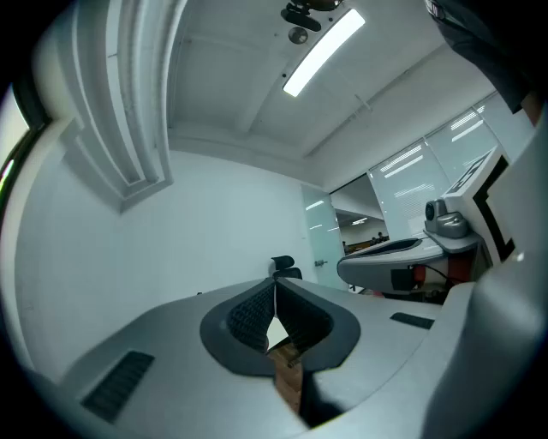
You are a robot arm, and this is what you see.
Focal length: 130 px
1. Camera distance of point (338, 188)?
Approx. 2.6 metres
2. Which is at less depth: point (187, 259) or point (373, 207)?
Point (187, 259)
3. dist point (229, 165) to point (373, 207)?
Approx. 5.0 metres
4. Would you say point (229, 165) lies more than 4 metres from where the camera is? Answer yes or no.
No
